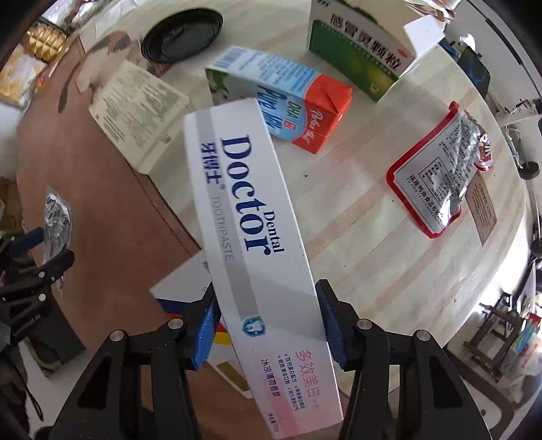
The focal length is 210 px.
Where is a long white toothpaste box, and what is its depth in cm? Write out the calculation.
Pixel: (258, 265)
Edge pixels: (213, 282), (306, 257)
Size in pixels = sqrt((306 - 213)^2 + (282 - 257)^2) = 96 px
Actual size: about 4.4 cm
Depth = focal length * actual size / size in pixels = 210 * 4.4 / 96 = 9.6 cm
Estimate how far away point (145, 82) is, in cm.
15.7
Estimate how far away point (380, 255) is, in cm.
15.5
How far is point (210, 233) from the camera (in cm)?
9.3
